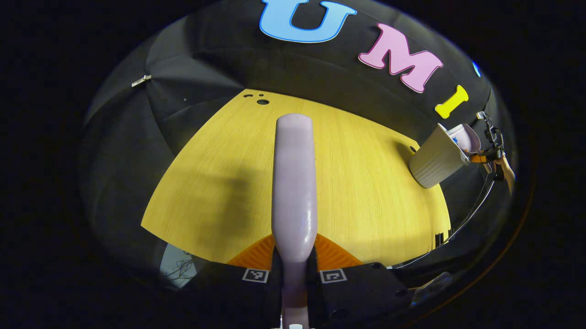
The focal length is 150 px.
Is it more than 0.2 metres from the camera to the tabletop located at 219,183? -> Yes.
Looking at this photo, what's the depth of the broom located at 294,183 in metres? Roughly is fine. Answer in a sentence. -> It's 0.11 metres away.
Guess how far the spot at pixel 320,61 is from the lens. Use metres. Roughly is fine. Answer in a sentence. -> It's about 0.47 metres away.
Could you estimate how much farther the spot at pixel 185,88 is from the camera than the spot at pixel 192,142 in metres? Roughly is fine. Answer in a sentence. -> The spot at pixel 185,88 is 0.07 metres farther back.
What's the depth to the spot at pixel 246,61 in metres? Roughly is fine. Tell me briefly. -> Roughly 0.50 metres.
From where this photo was taken, how far away is the spot at pixel 309,157 in metres? Roughly is fine. Answer in a sentence. -> The spot at pixel 309,157 sits about 0.12 metres away.
Depth reading at the spot at pixel 366,96 in metres? Roughly is fine. Answer in a sentence. -> It's roughly 0.58 metres from the lens.
